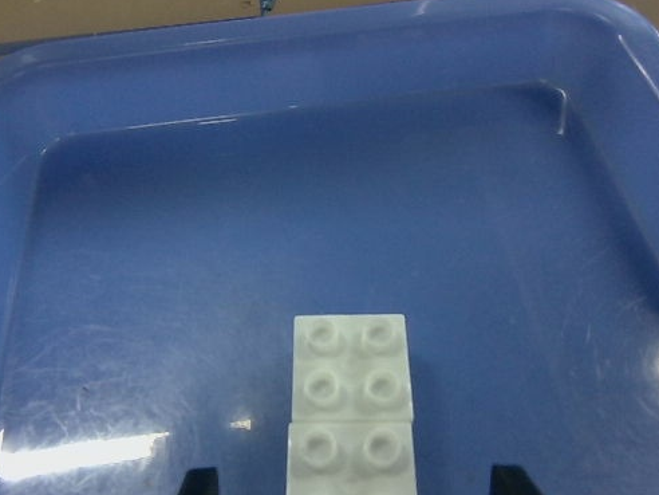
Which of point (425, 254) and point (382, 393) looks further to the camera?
point (425, 254)

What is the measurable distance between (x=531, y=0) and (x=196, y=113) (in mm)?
143

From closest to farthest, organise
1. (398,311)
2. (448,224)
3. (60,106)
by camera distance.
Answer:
1. (398,311)
2. (448,224)
3. (60,106)

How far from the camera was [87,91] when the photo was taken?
0.251 metres

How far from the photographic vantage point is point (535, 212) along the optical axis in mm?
227

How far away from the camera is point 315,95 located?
26.3 cm

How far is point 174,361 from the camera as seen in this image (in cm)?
19.6

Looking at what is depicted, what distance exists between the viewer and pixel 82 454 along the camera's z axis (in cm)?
17.8

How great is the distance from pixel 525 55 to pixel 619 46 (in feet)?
0.120

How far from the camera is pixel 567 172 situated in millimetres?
239

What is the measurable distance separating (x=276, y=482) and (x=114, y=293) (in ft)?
0.286

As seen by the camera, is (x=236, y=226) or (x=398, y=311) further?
(x=236, y=226)

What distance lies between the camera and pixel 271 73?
0.256m

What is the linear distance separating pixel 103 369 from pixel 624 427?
15.7 cm

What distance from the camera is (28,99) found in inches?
9.67

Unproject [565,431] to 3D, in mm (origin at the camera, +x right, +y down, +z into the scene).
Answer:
(68, 53, 179)

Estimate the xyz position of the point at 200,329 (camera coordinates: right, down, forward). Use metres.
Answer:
(-0.042, 0.027, 0.203)

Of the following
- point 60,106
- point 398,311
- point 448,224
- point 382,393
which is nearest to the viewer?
point 382,393

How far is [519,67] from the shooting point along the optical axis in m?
0.266

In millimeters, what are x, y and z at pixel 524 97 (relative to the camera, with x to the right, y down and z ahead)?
(81, -62, 265)

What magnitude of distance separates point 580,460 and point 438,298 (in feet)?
0.209

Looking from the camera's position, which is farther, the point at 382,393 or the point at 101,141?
the point at 101,141

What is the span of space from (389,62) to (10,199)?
15.8 cm
